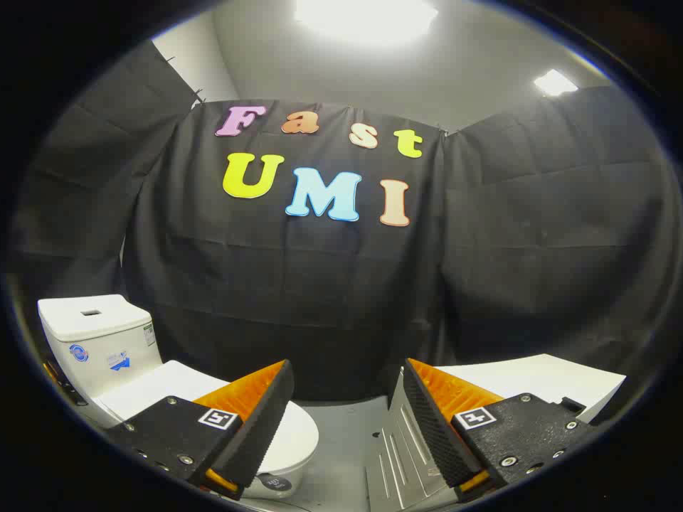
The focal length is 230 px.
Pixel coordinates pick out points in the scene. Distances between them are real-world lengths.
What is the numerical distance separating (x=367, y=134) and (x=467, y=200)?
2.349ft

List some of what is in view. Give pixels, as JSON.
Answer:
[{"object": "white slab", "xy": [547, 377]}, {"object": "white toilet", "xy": [127, 370]}, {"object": "ribbed metal plate", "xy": [401, 441]}]

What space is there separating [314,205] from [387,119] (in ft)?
2.85

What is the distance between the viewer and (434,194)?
1.15 metres

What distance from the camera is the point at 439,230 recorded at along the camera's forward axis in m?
1.13

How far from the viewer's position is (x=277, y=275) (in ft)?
3.23

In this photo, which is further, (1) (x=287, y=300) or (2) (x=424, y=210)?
(2) (x=424, y=210)

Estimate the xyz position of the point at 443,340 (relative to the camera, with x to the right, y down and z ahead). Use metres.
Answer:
(0.498, 0.477, 0.997)

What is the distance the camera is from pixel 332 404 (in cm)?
91.1

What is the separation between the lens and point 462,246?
3.283 ft

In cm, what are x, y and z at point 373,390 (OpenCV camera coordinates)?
(15.8, 79.4, 101.2)

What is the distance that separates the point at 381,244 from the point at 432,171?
24.11 inches

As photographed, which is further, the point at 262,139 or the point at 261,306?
the point at 262,139

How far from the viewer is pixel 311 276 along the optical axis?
1.01 metres

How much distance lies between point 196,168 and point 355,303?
3.798 ft

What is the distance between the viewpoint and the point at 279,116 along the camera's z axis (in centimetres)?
114.9

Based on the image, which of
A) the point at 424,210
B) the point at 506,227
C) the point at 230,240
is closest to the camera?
the point at 506,227

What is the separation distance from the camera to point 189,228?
0.95m
